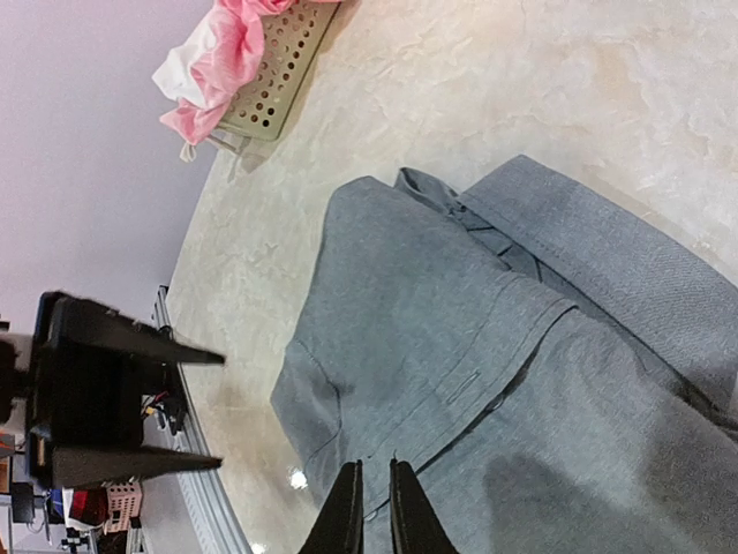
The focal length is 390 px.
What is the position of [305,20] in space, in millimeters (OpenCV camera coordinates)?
(-76, -296, 386)

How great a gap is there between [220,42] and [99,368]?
12.56 inches

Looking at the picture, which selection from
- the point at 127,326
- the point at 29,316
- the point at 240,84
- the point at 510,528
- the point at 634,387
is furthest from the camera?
the point at 29,316

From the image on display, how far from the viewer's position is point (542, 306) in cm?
13.6

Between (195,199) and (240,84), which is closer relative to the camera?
(240,84)

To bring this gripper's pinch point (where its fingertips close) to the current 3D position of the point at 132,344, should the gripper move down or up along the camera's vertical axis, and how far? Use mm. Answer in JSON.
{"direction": "up", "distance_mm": 22}

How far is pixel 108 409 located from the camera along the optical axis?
173mm

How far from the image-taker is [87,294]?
612 millimetres

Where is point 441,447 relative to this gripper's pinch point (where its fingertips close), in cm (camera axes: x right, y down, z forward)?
(2.9, 2.0, 6.2)

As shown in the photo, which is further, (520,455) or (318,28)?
(318,28)

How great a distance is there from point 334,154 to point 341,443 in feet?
0.788

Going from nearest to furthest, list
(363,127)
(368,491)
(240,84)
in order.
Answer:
1. (368,491)
2. (363,127)
3. (240,84)

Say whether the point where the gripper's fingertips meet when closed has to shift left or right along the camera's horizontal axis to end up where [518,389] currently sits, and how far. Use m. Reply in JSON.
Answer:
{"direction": "right", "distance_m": 0.055}

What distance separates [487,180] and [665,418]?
144mm

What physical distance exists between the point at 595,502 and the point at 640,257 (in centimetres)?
9.9

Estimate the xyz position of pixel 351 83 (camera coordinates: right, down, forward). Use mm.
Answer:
(-19, -182, 344)

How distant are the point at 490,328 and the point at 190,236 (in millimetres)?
584

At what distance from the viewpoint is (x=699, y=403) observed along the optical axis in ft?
0.344

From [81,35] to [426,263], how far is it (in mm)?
637

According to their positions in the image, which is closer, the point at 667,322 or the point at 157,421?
the point at 667,322

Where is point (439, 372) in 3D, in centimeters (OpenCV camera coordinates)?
(3.0, 4.2, 16.7)

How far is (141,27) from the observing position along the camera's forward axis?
46.1cm

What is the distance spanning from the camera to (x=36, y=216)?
49.5 cm

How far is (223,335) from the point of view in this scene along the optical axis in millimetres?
441

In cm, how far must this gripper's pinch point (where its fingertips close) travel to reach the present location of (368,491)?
10.1

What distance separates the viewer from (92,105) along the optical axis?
1.567 ft

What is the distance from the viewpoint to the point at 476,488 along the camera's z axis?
0.468 feet
